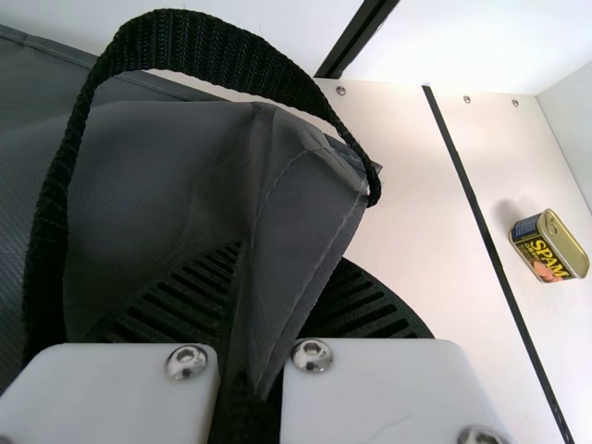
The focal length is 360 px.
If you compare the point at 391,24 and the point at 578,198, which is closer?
the point at 391,24

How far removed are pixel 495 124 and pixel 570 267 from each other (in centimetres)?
25.2

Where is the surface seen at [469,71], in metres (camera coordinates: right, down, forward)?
(0.262, -0.219, 0.541)

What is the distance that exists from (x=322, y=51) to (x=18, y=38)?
281 millimetres

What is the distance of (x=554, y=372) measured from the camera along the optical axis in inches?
18.33

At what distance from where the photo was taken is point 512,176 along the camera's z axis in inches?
22.37

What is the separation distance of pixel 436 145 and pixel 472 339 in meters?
0.26

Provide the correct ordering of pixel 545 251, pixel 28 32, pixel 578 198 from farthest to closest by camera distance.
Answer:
pixel 578 198 → pixel 545 251 → pixel 28 32

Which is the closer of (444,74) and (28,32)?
(28,32)

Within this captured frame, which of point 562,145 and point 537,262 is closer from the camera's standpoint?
point 537,262

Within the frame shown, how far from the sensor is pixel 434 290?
41.9 centimetres

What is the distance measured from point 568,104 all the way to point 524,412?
54.7cm

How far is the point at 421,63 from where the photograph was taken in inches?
19.09

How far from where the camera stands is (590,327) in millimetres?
532

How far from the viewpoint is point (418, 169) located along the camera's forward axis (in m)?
0.47

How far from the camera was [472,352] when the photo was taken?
0.41m

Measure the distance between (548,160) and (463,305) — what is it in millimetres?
379

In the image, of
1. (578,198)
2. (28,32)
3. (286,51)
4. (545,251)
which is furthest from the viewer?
(578,198)

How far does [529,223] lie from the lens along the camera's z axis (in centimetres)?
50.7

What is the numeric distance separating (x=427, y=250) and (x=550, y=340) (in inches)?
9.04

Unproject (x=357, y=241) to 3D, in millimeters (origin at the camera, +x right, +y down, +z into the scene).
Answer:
(67, 28, 394)

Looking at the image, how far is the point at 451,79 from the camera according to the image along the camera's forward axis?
547 millimetres

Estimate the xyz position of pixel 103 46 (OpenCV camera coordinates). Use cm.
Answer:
(-17.7, -15.6, 32.8)
